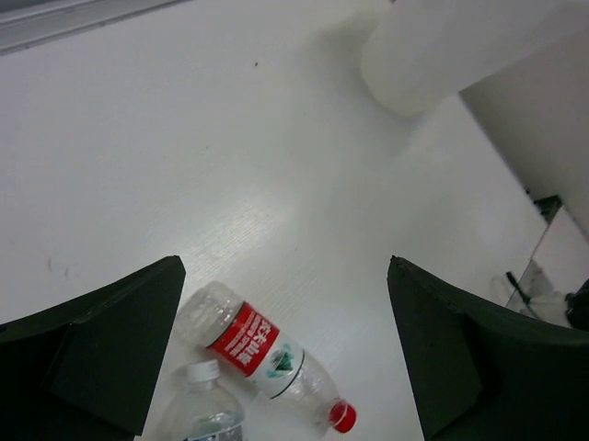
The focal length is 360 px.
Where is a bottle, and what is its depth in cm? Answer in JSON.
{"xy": [215, 321], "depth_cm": 35.3}
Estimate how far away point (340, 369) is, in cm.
46.0
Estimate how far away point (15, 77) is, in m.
0.382
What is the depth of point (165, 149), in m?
0.434
